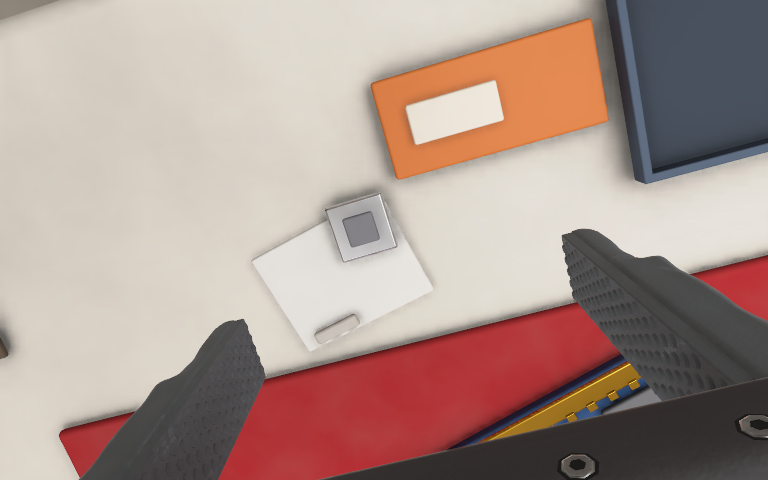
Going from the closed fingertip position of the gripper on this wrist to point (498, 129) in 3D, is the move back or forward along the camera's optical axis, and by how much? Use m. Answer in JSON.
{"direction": "forward", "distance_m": 0.107}

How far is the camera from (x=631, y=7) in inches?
10.86

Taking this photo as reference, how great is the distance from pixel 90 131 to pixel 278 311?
0.498 feet

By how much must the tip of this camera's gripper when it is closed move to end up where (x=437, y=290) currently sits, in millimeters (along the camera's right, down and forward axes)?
(25, 7, 145)

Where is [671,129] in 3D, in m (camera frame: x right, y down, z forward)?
(0.157, -0.060, 0.292)

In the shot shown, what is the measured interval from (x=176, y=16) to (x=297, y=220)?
129mm

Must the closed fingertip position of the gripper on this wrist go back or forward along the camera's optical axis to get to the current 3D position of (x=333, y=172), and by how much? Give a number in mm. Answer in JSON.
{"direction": "forward", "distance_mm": 127}

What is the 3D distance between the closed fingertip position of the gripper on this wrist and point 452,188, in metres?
0.142

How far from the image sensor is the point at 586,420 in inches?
2.75

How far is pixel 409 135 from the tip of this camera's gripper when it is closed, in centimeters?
13.6

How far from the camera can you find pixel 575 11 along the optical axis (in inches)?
11.20

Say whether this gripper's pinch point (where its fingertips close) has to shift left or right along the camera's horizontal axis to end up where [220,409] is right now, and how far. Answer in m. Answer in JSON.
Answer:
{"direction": "left", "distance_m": 0.055}

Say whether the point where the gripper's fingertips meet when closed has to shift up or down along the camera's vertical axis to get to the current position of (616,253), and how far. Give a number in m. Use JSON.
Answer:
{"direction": "up", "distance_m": 0.020}

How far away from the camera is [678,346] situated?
103 millimetres

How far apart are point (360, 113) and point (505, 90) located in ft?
0.264

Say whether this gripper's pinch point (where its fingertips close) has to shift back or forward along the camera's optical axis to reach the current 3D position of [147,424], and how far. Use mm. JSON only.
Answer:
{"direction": "back", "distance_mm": 57}

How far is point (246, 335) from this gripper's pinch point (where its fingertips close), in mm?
56

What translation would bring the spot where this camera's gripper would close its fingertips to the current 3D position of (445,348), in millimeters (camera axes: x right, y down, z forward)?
(30, 44, 146)

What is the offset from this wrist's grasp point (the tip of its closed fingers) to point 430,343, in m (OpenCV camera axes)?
(0.021, 0.041, 0.147)

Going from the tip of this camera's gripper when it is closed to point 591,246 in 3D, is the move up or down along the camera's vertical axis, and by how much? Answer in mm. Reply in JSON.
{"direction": "up", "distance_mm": 22}
